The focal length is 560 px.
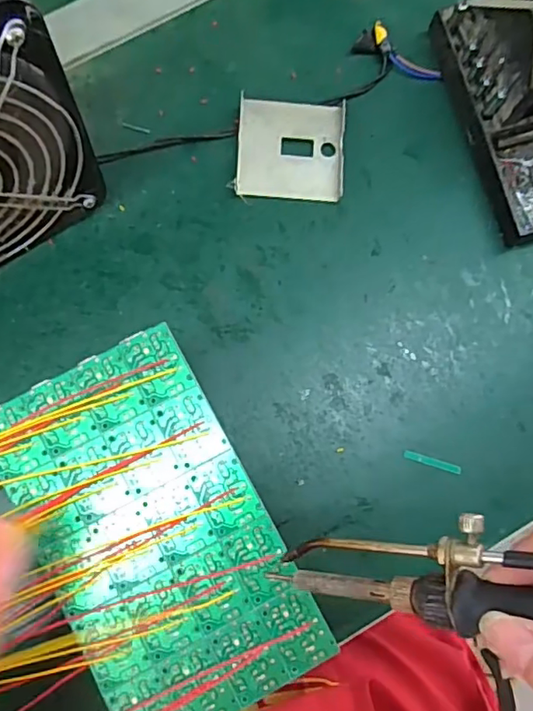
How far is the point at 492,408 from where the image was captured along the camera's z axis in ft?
1.17

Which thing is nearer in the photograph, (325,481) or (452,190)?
(325,481)

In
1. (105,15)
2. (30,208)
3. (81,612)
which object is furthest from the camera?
(105,15)

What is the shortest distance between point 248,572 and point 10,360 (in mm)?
197

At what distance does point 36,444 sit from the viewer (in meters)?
0.26

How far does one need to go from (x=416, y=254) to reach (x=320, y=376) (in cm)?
10.3

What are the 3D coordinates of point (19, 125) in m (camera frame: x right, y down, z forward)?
(-0.115, -0.105, 0.270)

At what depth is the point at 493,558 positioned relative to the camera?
0.18 meters

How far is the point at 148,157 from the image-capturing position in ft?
1.25

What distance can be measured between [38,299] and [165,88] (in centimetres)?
16.8

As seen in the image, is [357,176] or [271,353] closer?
[271,353]

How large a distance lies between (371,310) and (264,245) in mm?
80

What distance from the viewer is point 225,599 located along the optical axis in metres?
0.24

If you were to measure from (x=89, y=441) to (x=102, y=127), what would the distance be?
228 mm

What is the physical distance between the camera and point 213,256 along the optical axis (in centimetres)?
36.5

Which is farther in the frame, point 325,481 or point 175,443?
point 325,481

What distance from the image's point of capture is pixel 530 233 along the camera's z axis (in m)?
0.37

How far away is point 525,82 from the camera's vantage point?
1.174 feet

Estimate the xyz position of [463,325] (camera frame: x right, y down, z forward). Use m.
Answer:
(0.125, -0.017, 0.368)

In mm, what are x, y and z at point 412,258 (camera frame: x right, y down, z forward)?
(93, -60, 376)

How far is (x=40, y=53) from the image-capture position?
0.832 ft

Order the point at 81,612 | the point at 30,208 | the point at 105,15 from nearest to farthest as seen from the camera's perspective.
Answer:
the point at 81,612 → the point at 30,208 → the point at 105,15
